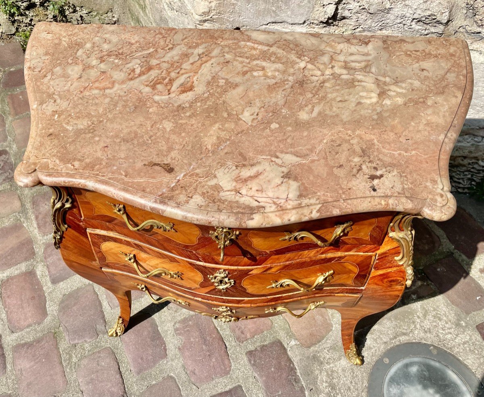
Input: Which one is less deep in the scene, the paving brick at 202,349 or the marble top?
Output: The marble top, I think.
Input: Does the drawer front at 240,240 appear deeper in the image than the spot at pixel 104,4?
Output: No
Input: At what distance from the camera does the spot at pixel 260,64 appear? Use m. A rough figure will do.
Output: Roughly 1.5 m.
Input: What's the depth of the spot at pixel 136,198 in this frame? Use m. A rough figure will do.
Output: It's about 1.2 m away.
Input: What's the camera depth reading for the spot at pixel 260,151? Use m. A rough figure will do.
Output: It's 1.3 m away.
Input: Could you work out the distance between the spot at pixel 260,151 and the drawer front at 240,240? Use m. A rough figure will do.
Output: My estimate is 0.2 m.
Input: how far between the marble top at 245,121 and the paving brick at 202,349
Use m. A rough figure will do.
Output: ~0.9 m
